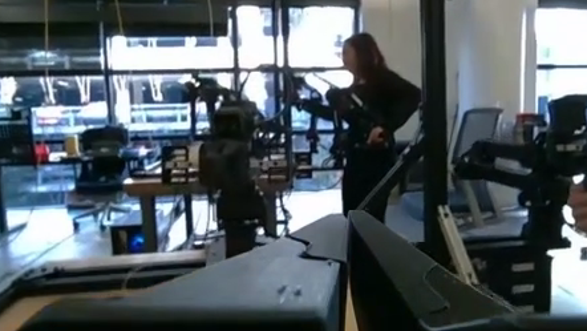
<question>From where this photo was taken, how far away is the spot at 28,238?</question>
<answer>3.79 m</answer>
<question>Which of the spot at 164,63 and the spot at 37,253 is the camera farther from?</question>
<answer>the spot at 164,63</answer>
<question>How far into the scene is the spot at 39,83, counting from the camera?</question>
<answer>4.29 m</answer>
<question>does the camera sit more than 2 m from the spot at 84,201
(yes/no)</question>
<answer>yes</answer>
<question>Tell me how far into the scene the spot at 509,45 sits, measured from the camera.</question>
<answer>4.29 m</answer>
